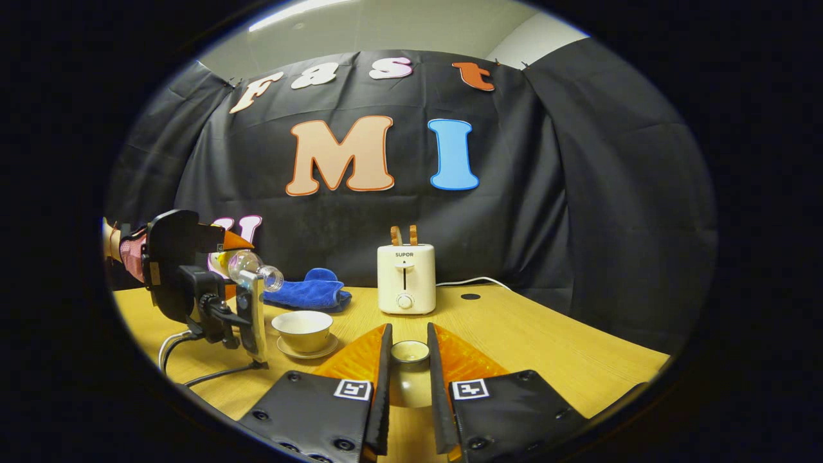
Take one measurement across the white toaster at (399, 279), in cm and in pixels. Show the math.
True size ≈ 12.2 cm
Edges: (377, 279), (434, 279)
Size in the image = 434 − 377 = 57 px
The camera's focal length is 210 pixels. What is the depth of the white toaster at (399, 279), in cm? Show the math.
Depth = focal length × true size / size in the image = 210 × 12.2 / 57 = 44.9 cm
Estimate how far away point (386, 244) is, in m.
0.682
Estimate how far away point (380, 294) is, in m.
0.437
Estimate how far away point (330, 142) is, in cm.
62.6
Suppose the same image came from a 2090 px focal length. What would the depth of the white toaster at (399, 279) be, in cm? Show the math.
Depth = focal length × true size / size in the image = 2090 × 12.2 / 57 = 447.3 cm
